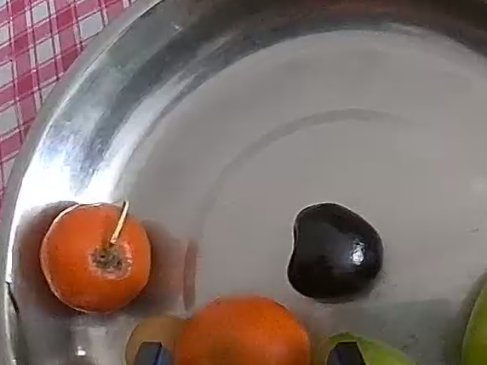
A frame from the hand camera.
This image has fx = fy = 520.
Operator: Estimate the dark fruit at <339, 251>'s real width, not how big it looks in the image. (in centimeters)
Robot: 2.6 cm.
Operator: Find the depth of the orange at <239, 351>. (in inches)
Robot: 4.8 in.
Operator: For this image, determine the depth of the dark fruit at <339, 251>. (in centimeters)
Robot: 14.9 cm.
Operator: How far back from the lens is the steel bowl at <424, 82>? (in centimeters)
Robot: 17.3 cm.
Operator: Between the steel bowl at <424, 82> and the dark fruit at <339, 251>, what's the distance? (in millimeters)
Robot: 73 mm.
